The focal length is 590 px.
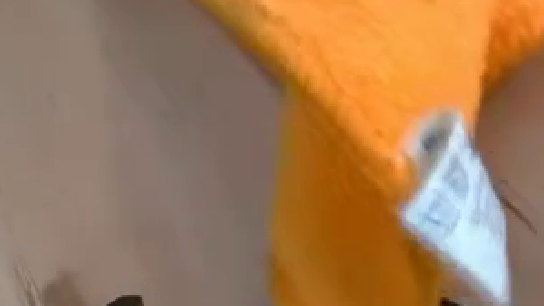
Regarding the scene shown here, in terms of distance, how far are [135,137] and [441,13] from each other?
2.87 inches

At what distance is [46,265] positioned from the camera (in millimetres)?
144

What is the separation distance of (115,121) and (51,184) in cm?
2.5

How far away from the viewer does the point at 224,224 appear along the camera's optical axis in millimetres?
126

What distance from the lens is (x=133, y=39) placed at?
0.15 meters

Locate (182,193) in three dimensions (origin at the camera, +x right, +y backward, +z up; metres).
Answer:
(-0.020, -0.132, -0.009)

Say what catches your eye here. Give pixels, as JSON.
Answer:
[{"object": "small white label", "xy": [457, 203]}]

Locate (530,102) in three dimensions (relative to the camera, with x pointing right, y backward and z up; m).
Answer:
(0.045, -0.107, 0.008)

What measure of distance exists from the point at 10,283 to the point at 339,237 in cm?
9.3

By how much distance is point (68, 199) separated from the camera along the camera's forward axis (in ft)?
0.48

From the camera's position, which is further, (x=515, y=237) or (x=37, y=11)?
(x=37, y=11)

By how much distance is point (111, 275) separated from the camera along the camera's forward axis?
13.4 cm

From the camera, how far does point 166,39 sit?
14.5 centimetres

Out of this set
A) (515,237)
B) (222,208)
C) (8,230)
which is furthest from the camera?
(8,230)

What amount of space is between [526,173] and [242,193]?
0.178 ft

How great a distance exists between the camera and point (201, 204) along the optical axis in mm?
129

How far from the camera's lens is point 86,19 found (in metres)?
0.16
